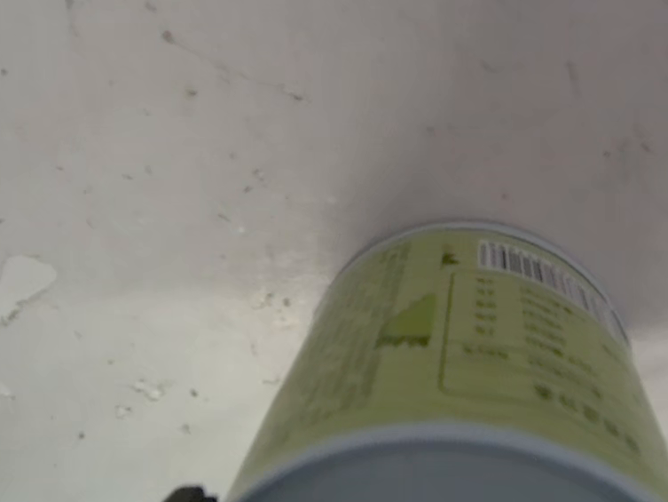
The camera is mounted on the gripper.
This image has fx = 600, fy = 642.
<question>Does point (555,179) fall at a range of less than 16 cm from the camera? Reply YES or NO.</question>
<answer>YES.</answer>
<question>depth from camera for point (624,322)
Answer in a sentence.</question>
<answer>In this image, the depth of point (624,322) is roughly 12.4 cm.</answer>
<question>How much more remote from the camera is point (115,142) than point (586,198)? Answer in a sentence.</question>
<answer>Point (115,142) sits deeper in the scene than point (586,198), by 2.4 cm.</answer>
<question>At what distance from the camera does point (360,93) appear? Answer in a sentence.</question>
<answer>Point (360,93) lies at roughly 12.1 cm from the camera.</answer>
<question>Compute the norm of the vector from point (292,162) to point (624,322). Tell me briefly.</question>
<answer>Straight-line distance, point (292,162) to point (624,322): 7.9 cm.</answer>
<question>Point (662,370) is how far from point (115,142)? Answer in a sentence.</question>
<answer>The real-world distance between point (115,142) and point (662,370) is approximately 12.9 cm.</answer>
<question>What's the depth to point (662,370)? Answer in a sentence.</question>
<answer>The distance between the camera and point (662,370) comes out to 12.6 cm.</answer>
